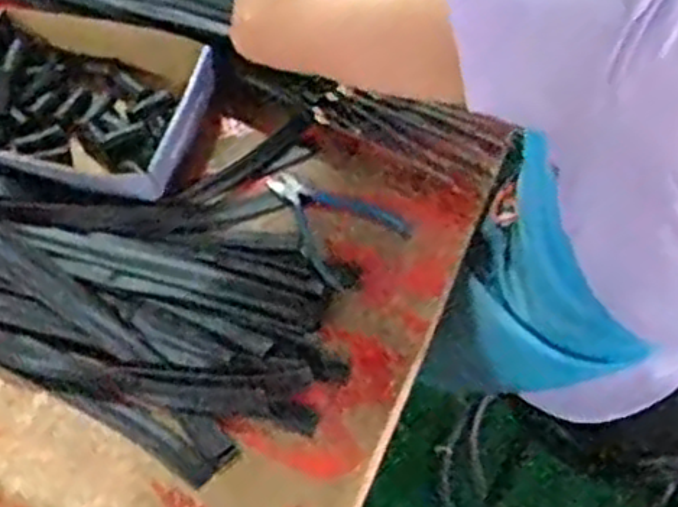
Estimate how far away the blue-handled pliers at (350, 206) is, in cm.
98.2
